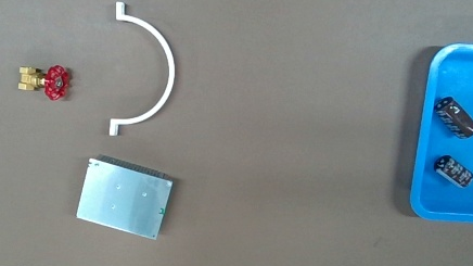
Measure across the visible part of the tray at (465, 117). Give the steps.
Real size ≈ 26.5 cm
Endpoints: (465, 43), (465, 220)
Size in pixels = 220 - 43 = 177 px
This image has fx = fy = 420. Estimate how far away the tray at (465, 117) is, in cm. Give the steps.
Depth = focal length × real size / size in pixels = 420 × 26.5 / 177 = 62.9 cm
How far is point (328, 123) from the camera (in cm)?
64.7
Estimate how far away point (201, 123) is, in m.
0.654
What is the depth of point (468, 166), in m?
0.647
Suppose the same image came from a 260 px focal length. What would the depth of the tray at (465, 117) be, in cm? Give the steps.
Depth = focal length × real size / size in pixels = 260 × 26.5 / 177 = 38.9 cm
